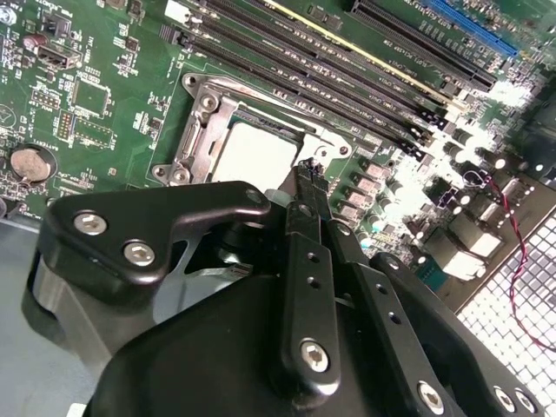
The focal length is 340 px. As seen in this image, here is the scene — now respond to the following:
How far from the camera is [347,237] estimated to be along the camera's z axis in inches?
4.66

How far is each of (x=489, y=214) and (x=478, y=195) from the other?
14 mm

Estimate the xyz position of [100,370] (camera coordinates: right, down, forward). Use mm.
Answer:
(-32, 30, 61)

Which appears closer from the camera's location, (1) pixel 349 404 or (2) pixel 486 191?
(1) pixel 349 404

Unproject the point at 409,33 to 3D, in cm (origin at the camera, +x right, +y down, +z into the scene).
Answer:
(6.5, -8.5, 16.8)

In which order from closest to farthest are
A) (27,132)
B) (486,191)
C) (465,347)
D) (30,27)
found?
(465,347) < (30,27) < (27,132) < (486,191)

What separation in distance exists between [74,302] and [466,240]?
0.222m

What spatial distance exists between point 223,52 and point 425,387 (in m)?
0.164

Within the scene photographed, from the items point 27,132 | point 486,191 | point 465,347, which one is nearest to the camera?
point 465,347

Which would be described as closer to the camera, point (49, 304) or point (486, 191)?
point (49, 304)

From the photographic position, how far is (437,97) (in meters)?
0.164

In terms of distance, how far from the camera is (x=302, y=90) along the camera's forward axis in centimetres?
18.4

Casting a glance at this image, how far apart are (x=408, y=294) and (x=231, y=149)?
0.409ft

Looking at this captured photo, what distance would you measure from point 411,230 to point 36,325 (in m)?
0.213

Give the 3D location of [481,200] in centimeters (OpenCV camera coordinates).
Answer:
(13.3, -0.4, 22.1)

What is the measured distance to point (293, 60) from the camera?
0.176 m

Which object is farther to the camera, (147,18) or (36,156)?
(36,156)

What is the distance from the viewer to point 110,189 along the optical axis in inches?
8.20

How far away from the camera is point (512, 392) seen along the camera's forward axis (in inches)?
3.08

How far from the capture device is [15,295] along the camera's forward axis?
0.559ft

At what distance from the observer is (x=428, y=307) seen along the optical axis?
0.100 metres

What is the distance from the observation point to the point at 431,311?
0.098 metres

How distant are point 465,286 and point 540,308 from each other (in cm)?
5.0
